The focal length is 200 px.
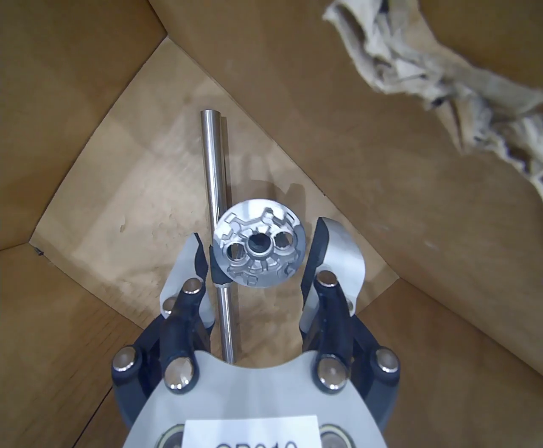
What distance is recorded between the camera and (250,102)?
0.13 m

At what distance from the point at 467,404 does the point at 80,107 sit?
0.31 m

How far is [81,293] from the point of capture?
0.18 meters

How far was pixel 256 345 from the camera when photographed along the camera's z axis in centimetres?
21.0

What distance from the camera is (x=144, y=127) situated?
0.16 metres

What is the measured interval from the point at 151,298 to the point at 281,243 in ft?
0.47

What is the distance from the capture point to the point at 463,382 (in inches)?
4.66

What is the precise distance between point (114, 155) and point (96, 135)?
0.02 m

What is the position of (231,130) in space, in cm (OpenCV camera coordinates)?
(-2.9, -7.6, 16.1)

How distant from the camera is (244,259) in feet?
0.42

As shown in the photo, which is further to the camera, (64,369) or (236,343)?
(236,343)

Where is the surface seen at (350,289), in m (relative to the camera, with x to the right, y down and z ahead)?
(0.036, 0.027, 0.088)

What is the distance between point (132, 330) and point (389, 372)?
21.5 cm

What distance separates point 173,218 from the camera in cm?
17.7

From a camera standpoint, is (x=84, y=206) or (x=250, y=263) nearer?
(x=250, y=263)

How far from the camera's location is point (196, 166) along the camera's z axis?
16.7 cm

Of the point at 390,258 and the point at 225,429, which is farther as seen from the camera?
the point at 390,258
